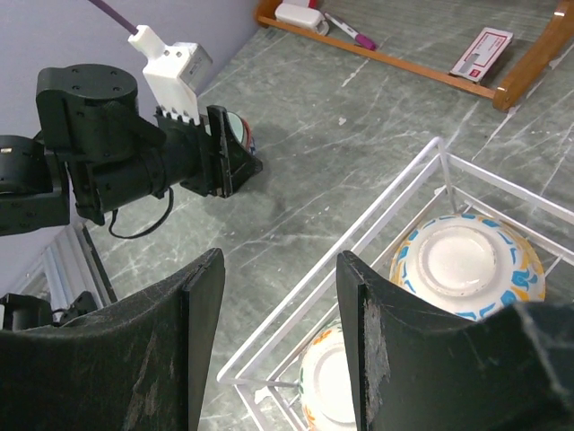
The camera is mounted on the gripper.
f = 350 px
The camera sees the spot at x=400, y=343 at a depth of 2.4 inches.
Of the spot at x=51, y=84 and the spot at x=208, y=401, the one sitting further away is the spot at x=208, y=401.
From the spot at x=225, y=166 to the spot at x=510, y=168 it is 11.9 inches.
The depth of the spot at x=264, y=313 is 16.8 inches.
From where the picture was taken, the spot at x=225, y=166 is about 15.1 inches away.
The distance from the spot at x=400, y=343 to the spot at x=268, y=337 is 14.7 inches.
